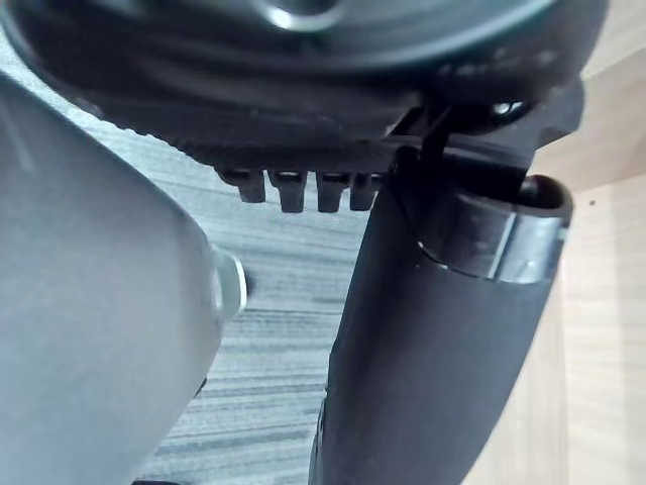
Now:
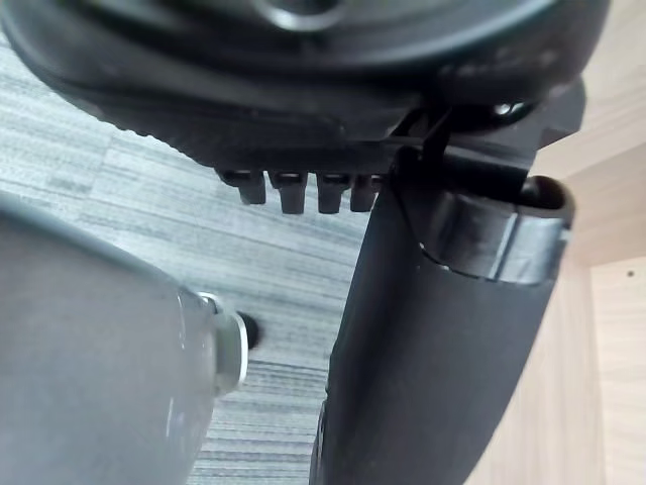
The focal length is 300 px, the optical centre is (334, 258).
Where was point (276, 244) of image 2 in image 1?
hidden
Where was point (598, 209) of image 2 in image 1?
[562, 140]
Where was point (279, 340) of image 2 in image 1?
[269, 289]
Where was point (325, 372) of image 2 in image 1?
[315, 314]
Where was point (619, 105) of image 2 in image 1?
hidden
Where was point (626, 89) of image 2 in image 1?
hidden
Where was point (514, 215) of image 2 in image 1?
on the gripper
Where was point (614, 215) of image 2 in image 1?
[577, 145]
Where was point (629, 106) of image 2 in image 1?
hidden
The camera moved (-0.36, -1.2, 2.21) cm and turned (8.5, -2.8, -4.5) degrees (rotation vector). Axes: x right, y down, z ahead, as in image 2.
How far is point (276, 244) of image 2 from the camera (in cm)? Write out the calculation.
Same point in image 1: hidden, so can't triangulate
Estimated depth: about 51.3 cm
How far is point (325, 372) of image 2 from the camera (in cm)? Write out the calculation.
Same point in image 1: (315, 314)
Lens distortion: small
Corrected for the turn = (315, 314) rotated by (-8.5, 2.8, 4.5) degrees = (323, 360)
Disparity in y = 360 - 372 = -12 px
Pixels from centre = 360 - 258 = 102 px
Depth = (focal length * move down - pixels from centre * move ahead) / disparity = (300 * (-1.2) - 102 * 2.21) / (-12) = (-360 - 225.42) / (-12) = -585.42 / (-12) = 48.8 cm
